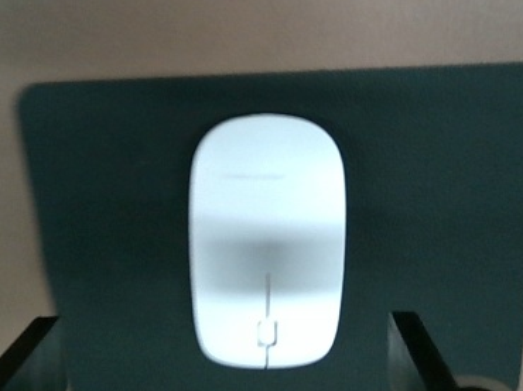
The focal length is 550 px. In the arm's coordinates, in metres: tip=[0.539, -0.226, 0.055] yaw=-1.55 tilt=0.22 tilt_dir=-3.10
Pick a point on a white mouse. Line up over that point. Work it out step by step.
White mouse: pixel (266, 240)
Going straight down, the gripper lands at: (236, 239)
Offset right in the image ~ 0.012 m
Offset up in the image ~ -0.001 m
Image right, in the arm's axes = (cos(yaw), sin(yaw)) = (cos(-1.55), sin(-1.55)) = (0.021, -1.000)
Image up, in the arm's axes = (-sin(yaw), cos(yaw)) = (1.000, 0.021)
Move = offset right * image right + offset up * image up = 0.012 * (0.021, -1.000) + (-0.001) * (1.000, 0.021) = (-0.001, -0.012) m
New position = tip + move = (0.539, -0.226) + (-0.001, -0.012) = (0.538, -0.238) m
Length of the move = sqrt((-0.001)**2 + (-0.012)**2) = 0.012 m
Lined up to begin with (within 0.02 m)? 0.012 < 0.02, so yes
